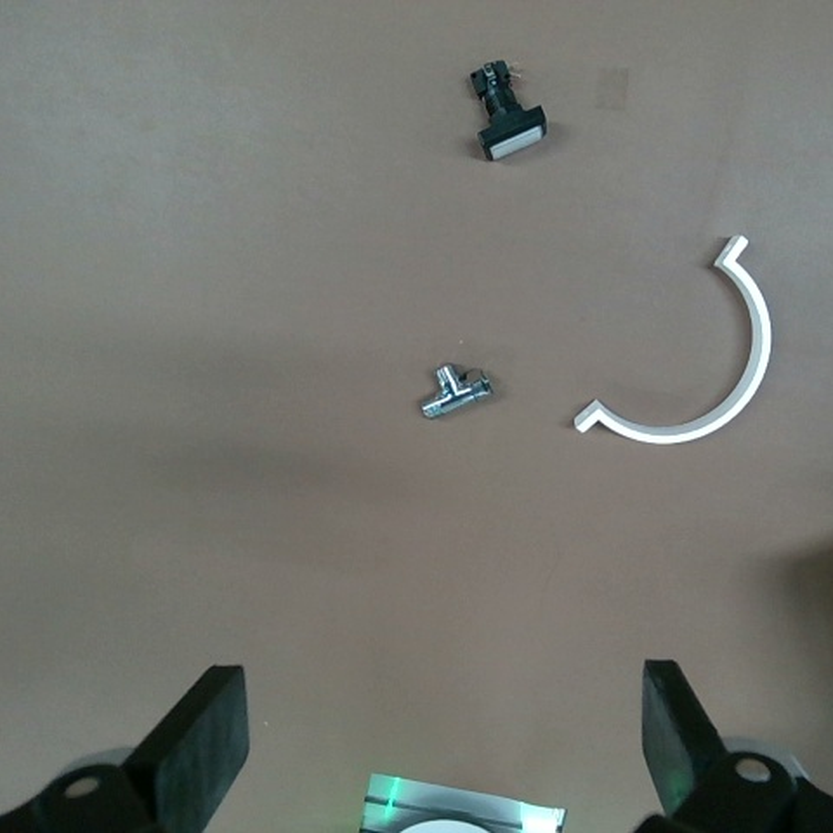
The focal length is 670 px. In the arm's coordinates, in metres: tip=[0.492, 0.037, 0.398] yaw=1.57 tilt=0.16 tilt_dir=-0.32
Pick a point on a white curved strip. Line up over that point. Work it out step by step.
White curved strip: pixel (596, 412)
Going straight down, the gripper lands at: (502, 384)
Error right in the image ≈ 0.076 m
Error up in the image ≈ -0.020 m
Image right, in the arm's axes = (cos(yaw), sin(yaw)) = (cos(1.57), sin(1.57)) = (0.001, 1.000)
Image up, in the arm's axes = (-sin(yaw), cos(yaw)) = (-1.000, 0.001)
Move = error right · image right + error up · image up = 0.076 · (0.001, 1.000) + (-0.020) · (-1.000, 0.001) = (0.020, 0.076) m
New position = tip + move = (0.492, 0.037) + (0.020, 0.076) = (0.512, 0.113) m
Length of the move = √(0.020² + 0.076²) = 0.079 m
Lined up before moving (within 0.02 m)? 0.079 ≥ 0.02, so no
